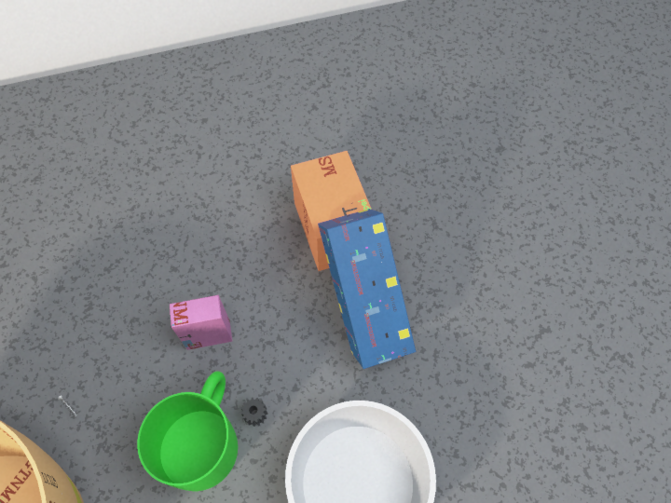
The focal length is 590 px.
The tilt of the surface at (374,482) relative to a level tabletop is 0°.
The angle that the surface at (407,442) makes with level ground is 79°.
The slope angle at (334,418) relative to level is 83°.
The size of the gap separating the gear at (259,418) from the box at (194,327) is 64mm.
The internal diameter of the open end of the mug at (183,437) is 70mm.
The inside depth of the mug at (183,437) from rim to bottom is 62mm.
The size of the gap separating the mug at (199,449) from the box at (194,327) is 40mm.
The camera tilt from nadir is 27°.
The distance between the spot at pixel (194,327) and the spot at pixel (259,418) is 101mm.
